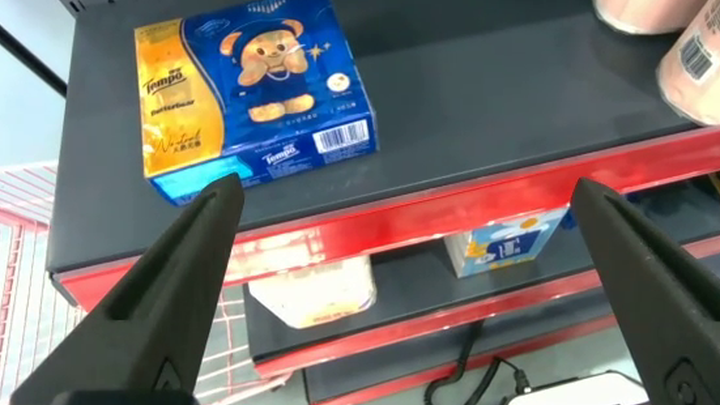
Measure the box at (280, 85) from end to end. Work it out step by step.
Real span ≈ 15.4 cm
Opposite edges: (142, 120), (355, 67)
Apparent span = √((355 - 142)² + (120 - 67)²) = 219 px
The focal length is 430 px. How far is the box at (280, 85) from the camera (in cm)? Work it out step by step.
Depth = focal length · real span / apparent span = 430 · 15.4 / 219 = 30.2 cm
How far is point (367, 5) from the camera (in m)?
0.403
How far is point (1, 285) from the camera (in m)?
0.720
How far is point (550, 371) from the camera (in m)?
1.109
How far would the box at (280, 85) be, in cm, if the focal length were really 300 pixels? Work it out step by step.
Depth = focal length · real span / apparent span = 300 · 15.4 / 219 = 21.1 cm
